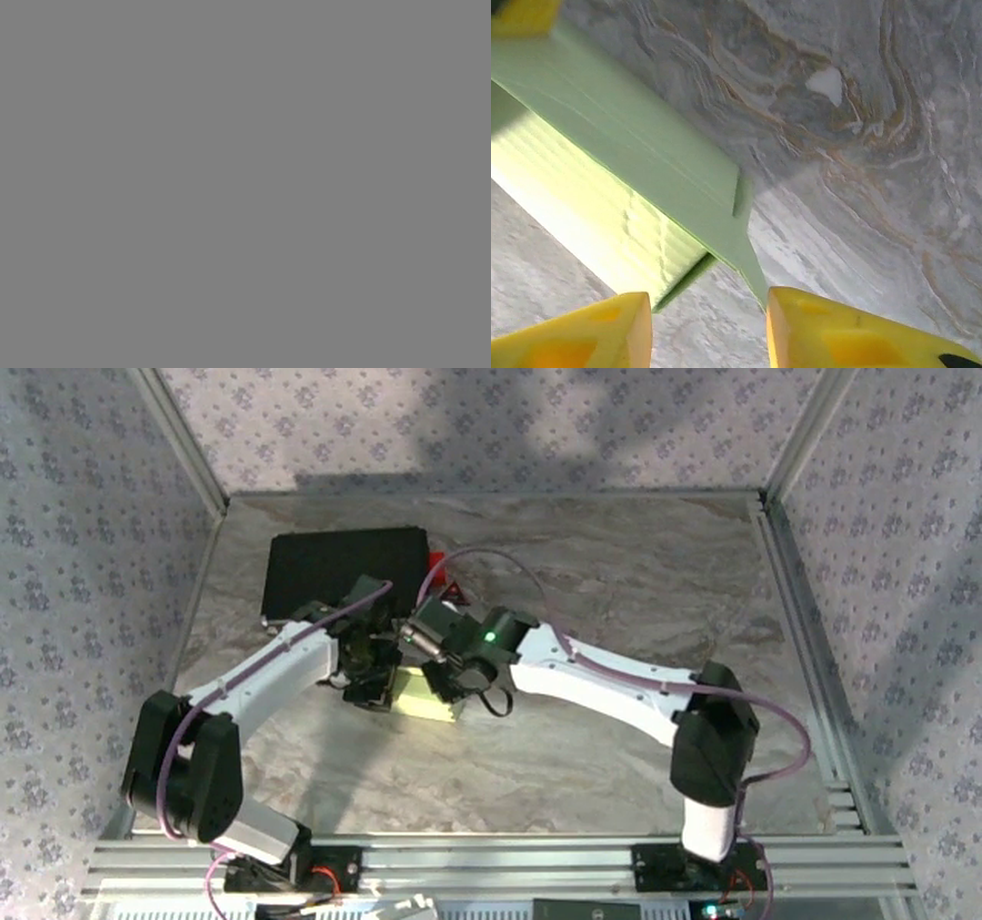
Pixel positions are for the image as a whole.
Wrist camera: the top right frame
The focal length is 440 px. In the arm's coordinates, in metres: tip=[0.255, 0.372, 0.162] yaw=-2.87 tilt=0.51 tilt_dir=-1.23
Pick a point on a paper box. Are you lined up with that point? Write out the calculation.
Paper box: at (594, 148)
Going straight down, the gripper lands at: (719, 229)
Error right in the picture ≈ -0.027 m
Error up in the picture ≈ 0.037 m
Picture right, in the arm's axes = (cos(yaw), sin(yaw)) = (cos(-2.87), sin(-2.87)) = (-0.963, -0.268)
Picture up, in the arm's axes = (-sin(yaw), cos(yaw)) = (0.268, -0.963)
Move = error right * picture right + error up * picture up = -0.027 * (-0.963, -0.268) + 0.037 * (0.268, -0.963) = (0.036, -0.028) m
Target = tip + move = (0.255, 0.372) + (0.036, -0.028) = (0.291, 0.344) m
Distance to move = sqrt(0.036^2 + (-0.028)^2) = 0.046 m
Lined up (within 0.02 m)? 0.046 >= 0.02, so no
